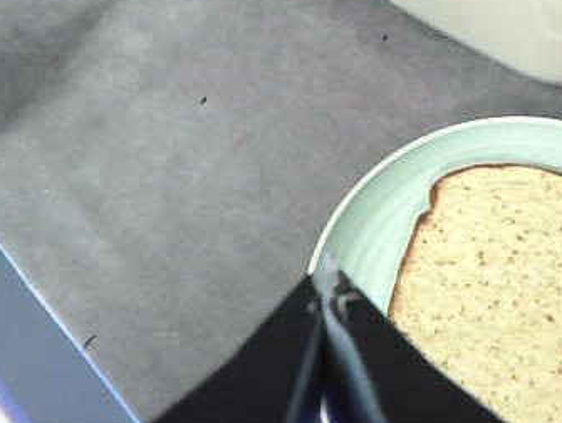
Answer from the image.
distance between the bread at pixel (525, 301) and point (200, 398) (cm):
28.7
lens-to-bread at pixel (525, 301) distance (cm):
34.8
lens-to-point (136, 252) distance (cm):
45.6
